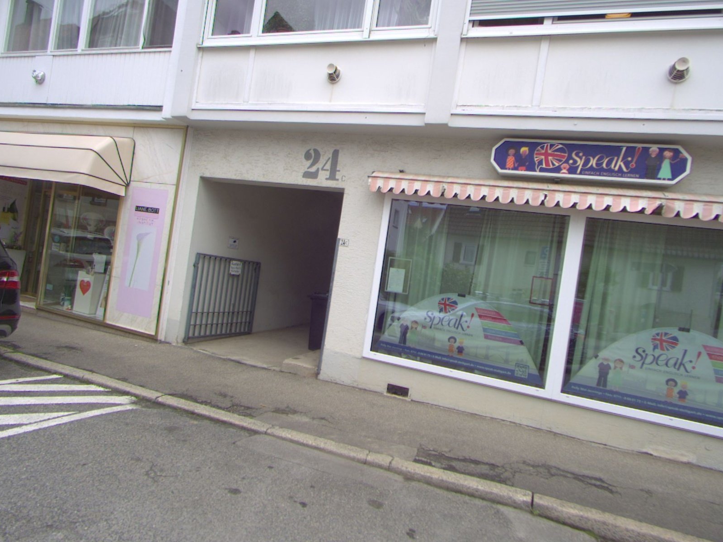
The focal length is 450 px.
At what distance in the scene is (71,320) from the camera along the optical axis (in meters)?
7.85

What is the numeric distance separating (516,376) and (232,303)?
5.20 meters

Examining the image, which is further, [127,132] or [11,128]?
[11,128]

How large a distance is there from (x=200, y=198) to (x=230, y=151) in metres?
0.90

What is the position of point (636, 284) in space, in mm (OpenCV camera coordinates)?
(3137, 153, 4993)

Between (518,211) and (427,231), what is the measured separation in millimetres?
1199

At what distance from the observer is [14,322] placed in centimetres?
503

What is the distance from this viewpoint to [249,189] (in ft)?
27.3

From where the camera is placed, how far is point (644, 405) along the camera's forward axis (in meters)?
4.79

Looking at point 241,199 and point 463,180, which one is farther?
point 241,199

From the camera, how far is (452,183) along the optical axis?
540 centimetres

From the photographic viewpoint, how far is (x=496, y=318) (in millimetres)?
5432

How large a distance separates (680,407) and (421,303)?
305cm

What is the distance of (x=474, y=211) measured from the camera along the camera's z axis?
224 inches

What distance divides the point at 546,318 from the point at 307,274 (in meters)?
6.58

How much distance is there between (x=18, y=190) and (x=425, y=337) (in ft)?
29.7

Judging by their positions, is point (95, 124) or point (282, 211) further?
point (282, 211)

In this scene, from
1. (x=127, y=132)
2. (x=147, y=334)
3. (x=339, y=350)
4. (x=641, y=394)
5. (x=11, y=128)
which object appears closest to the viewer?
(x=641, y=394)

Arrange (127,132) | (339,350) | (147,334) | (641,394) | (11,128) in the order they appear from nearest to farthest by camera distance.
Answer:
(641,394)
(339,350)
(147,334)
(127,132)
(11,128)

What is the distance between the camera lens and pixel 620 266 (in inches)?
199

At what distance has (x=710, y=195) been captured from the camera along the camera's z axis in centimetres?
453

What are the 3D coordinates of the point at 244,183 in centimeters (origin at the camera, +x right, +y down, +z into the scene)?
(-182, -132, 706)

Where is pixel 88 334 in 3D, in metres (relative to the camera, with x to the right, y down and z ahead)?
(-4.38, 0.98, 7.27)
